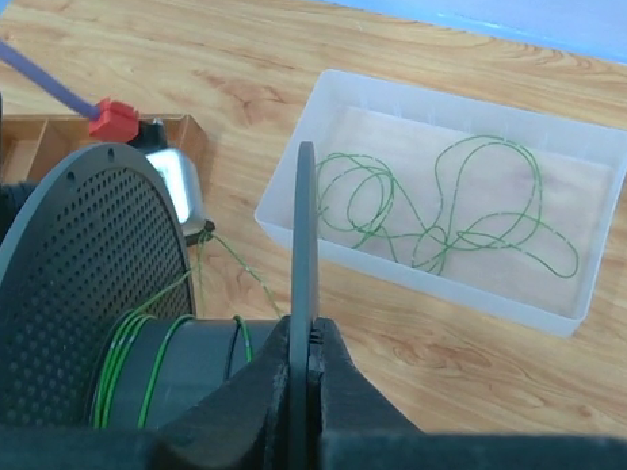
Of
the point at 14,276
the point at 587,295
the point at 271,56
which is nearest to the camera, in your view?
the point at 14,276

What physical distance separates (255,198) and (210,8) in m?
0.279

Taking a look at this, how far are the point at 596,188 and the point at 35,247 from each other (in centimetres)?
50.1

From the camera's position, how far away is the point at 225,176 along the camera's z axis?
2.050 feet

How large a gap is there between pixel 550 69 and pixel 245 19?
1.166 feet

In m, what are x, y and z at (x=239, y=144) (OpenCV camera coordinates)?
(-0.080, -0.098, 0.637)

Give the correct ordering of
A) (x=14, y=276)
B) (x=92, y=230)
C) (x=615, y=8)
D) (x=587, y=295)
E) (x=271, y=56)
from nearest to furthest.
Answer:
(x=14, y=276), (x=92, y=230), (x=587, y=295), (x=615, y=8), (x=271, y=56)

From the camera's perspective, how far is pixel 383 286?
53.4cm

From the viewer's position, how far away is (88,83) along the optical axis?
0.729m

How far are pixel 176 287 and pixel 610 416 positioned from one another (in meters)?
0.386

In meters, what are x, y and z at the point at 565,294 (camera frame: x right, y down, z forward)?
(0.216, 0.051, 0.489)

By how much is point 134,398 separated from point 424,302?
38.7 centimetres

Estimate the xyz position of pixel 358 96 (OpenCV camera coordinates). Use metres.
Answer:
(0.046, -0.141, 0.598)

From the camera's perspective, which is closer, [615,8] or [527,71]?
[615,8]

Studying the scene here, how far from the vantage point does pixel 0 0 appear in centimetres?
84.7

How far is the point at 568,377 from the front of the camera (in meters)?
0.464

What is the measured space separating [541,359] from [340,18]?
0.433 meters

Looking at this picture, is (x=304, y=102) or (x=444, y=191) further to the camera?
(x=304, y=102)

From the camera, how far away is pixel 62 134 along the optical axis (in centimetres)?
66.7

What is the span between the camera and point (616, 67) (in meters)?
0.564

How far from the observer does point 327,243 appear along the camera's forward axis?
19.95 inches

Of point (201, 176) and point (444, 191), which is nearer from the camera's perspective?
point (444, 191)

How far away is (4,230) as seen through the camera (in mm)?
321
